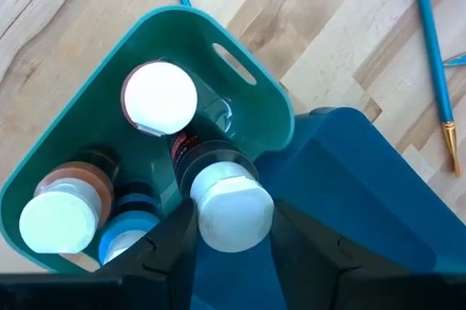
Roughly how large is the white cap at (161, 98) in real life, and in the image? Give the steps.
True size ≈ 2.7 cm
Endpoints: (121, 98), (196, 98)
Size in the image = 196 - 121 = 75 px
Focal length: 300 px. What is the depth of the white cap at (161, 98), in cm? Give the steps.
Depth = focal length * true size / size in the image = 300 * 2.7 / 75 = 10.8 cm
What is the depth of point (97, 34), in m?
0.191
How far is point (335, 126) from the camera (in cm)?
20.0
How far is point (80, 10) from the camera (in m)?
0.186
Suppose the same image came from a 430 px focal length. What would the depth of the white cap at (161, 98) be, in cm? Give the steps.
Depth = focal length * true size / size in the image = 430 * 2.7 / 75 = 15.5 cm
